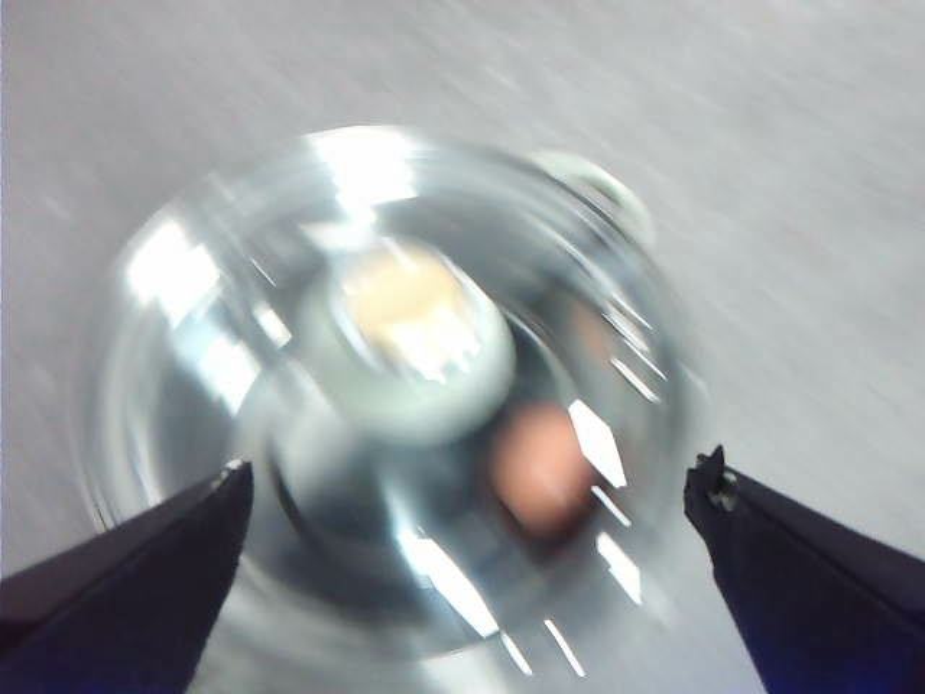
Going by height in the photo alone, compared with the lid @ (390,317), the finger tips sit lower.
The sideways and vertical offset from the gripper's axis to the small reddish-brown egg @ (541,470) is 1.3 inches to the right and 3.9 inches down.
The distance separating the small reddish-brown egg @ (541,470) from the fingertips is 7.8 inches.
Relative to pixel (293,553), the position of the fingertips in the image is higher.
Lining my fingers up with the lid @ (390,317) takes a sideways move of 1.0 inches to the left.
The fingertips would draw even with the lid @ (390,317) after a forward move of 3.4 inches.
